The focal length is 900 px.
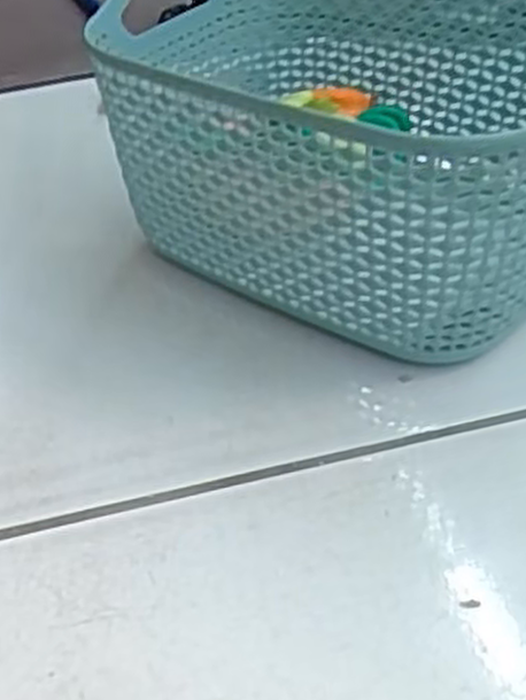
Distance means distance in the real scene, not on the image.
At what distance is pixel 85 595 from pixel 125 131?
150mm

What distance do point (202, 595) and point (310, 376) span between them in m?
0.085

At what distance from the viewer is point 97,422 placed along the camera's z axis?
0.906 feet

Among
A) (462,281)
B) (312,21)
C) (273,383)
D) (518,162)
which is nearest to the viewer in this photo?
(518,162)

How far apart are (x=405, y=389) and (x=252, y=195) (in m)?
0.076

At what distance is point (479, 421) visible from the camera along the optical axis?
0.873 ft

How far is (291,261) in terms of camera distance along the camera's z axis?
28.1cm

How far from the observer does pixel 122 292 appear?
33.4 centimetres

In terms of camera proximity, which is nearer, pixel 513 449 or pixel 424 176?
pixel 424 176

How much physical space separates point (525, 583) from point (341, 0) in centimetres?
22.4

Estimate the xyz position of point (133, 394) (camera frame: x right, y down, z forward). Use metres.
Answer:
(-0.041, 0.014, 0.285)

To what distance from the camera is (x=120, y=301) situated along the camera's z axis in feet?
1.080

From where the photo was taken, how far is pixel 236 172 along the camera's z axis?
27.1cm

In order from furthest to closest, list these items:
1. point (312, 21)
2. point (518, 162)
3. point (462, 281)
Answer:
point (312, 21)
point (462, 281)
point (518, 162)

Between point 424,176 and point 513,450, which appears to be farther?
point 513,450

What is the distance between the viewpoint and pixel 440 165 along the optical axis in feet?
0.753

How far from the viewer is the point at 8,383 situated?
29.7 cm

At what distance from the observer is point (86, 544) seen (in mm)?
240

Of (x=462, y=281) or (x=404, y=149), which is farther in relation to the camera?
(x=462, y=281)

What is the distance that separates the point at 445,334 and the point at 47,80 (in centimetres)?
28.8

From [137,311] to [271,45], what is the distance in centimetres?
12.2

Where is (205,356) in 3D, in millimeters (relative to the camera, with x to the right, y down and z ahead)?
(-19, 2, 295)

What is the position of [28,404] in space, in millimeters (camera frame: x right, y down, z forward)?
(-76, 18, 288)
